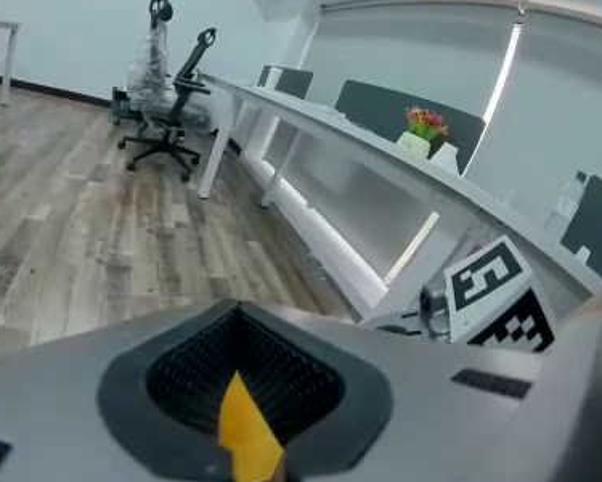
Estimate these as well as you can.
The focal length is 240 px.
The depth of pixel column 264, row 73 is one hundred eighty-five centimetres.
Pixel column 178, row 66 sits one hundred ninety-two centimetres from the camera.
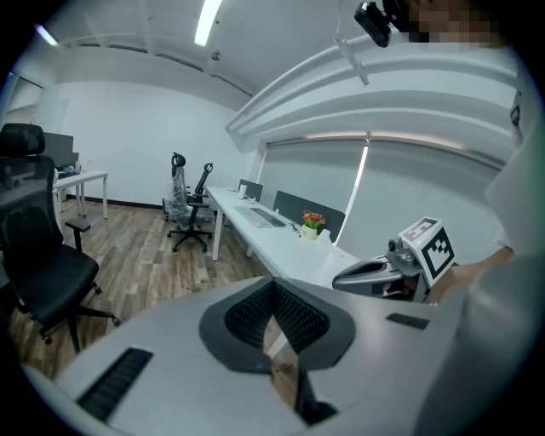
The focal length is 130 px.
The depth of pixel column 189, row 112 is one hundred eighty-four centimetres.
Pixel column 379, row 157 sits eighty-seven centimetres from the camera.
